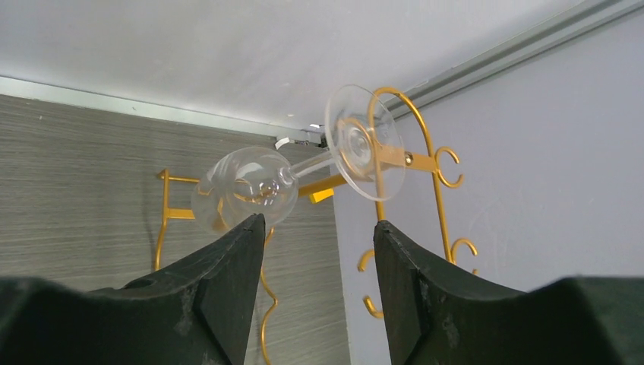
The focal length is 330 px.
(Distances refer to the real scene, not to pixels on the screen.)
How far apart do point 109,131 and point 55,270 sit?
6.66 inches

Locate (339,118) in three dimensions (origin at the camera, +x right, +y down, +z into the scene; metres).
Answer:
(0.009, -0.036, 0.180)

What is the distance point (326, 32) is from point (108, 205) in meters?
0.325

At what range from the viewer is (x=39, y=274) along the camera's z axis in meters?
0.334

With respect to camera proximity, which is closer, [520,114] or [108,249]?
[108,249]

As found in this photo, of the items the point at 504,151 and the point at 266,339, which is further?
the point at 266,339

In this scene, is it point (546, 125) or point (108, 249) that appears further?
point (546, 125)

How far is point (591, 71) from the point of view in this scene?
1.243ft

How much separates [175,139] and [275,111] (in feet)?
0.541

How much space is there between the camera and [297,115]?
0.572 m

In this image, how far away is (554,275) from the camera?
39.7cm

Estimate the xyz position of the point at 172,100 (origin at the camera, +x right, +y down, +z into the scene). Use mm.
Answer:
(-216, -118, 465)

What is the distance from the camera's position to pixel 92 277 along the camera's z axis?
0.363 metres

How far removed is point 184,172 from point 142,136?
0.070m

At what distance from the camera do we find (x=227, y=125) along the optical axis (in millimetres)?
528

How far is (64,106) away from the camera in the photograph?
0.381 metres

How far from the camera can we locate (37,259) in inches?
13.22

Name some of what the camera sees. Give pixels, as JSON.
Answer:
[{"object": "wine glass", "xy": [246, 190]}]
